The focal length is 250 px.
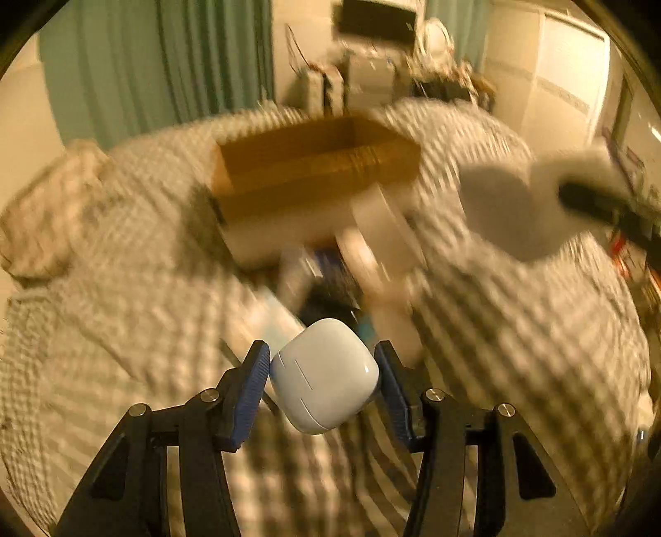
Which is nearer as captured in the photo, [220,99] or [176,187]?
[176,187]

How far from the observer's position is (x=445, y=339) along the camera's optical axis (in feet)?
0.516

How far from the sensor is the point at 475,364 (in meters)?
0.133

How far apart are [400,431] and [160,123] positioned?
7.089 ft

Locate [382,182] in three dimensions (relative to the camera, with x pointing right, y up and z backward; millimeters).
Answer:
(67, 109, -257)

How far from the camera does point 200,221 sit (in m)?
0.297

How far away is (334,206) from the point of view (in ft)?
0.848

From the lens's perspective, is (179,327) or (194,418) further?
(179,327)

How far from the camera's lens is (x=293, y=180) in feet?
0.730

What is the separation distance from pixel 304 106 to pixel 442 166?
1951mm

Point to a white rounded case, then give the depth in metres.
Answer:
(324, 376), 0.096 metres

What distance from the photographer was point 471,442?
5.9cm

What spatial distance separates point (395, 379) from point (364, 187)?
8.63 inches

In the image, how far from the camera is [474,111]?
0.535 meters

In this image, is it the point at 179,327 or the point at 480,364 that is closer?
the point at 480,364

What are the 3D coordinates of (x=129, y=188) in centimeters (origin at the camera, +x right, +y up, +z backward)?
(-28.4, 14.0, -27.8)

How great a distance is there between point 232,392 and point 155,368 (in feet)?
0.371

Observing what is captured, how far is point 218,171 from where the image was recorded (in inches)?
10.00
